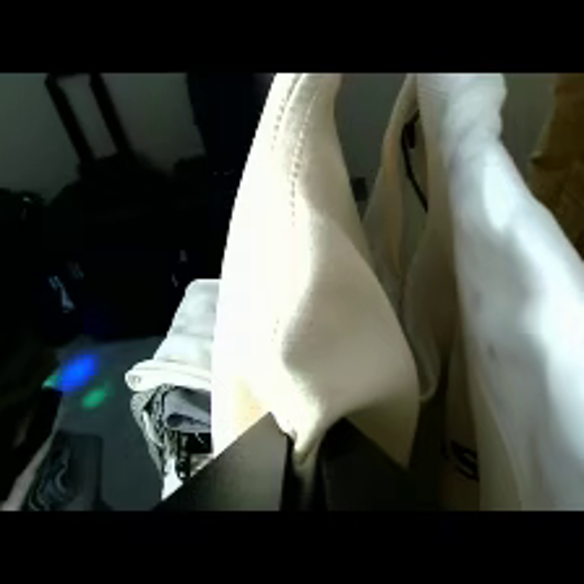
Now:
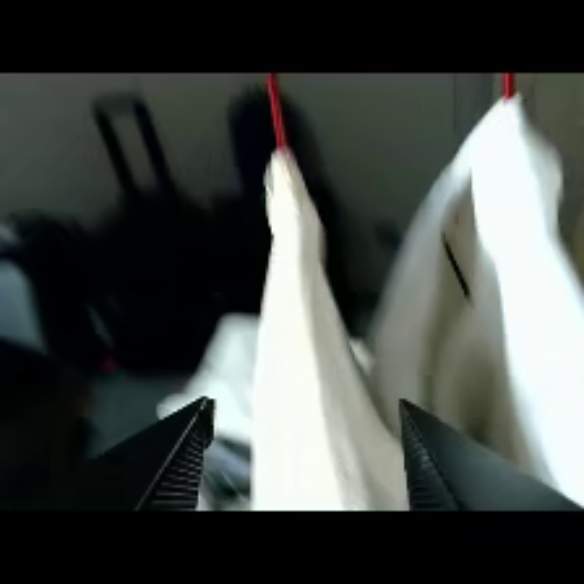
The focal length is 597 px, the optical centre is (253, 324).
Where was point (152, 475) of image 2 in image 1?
on the gripper
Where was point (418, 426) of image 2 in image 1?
on the gripper
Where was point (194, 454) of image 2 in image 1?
on the gripper
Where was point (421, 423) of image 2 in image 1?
on the gripper
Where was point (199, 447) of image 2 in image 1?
on the gripper
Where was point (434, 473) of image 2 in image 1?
on the gripper
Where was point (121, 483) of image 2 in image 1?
on the gripper
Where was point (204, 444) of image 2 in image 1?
on the gripper
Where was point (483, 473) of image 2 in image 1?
on the gripper
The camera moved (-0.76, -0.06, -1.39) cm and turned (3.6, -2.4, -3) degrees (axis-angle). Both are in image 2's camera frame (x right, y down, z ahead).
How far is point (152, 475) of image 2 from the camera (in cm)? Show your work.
Same point in image 1: it moves with the camera, so can't triangulate
Depth by eye ≈ 12.0 cm
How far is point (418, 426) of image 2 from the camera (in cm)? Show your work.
Same point in image 1: it moves with the camera, so can't triangulate
Depth by eye ≈ 14.4 cm
